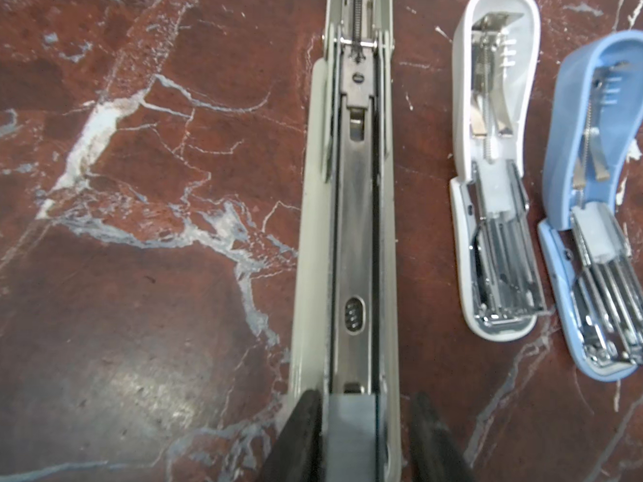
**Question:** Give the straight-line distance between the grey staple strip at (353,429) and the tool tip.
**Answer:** Roughly 16 mm

